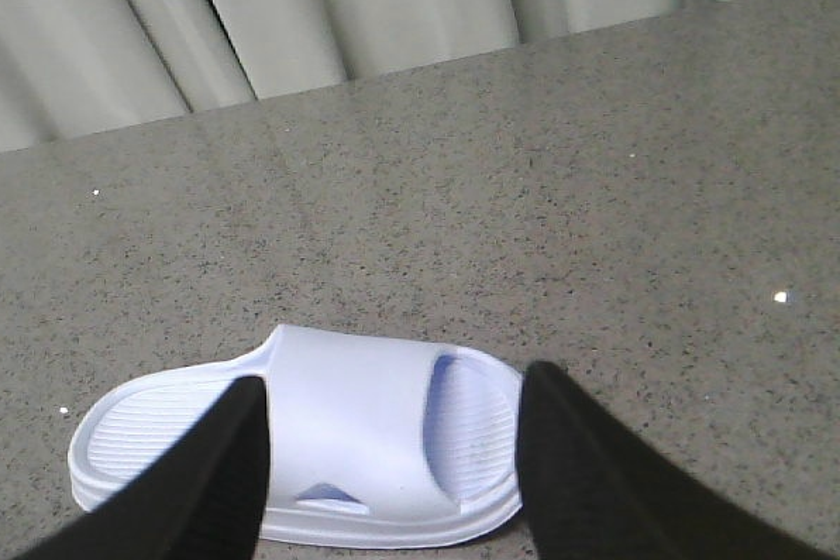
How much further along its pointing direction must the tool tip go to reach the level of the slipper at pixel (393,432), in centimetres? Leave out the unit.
14.4
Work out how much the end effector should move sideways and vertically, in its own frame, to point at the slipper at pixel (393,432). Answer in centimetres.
right by 0.1 and down by 11.1
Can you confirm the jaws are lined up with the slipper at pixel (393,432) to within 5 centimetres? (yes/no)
No
